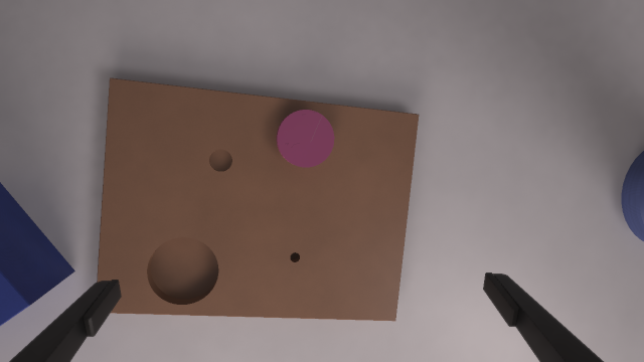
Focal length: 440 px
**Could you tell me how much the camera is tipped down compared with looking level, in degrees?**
79 deg.

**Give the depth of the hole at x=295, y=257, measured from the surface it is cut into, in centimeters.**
0.8 centimetres.

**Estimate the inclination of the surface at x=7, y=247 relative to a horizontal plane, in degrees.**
90 deg.

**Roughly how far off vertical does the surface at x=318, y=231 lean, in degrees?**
90 deg.

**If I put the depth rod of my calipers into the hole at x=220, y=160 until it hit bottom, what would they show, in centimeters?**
0.4 centimetres.

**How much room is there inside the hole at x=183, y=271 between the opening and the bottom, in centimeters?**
1.1 centimetres.

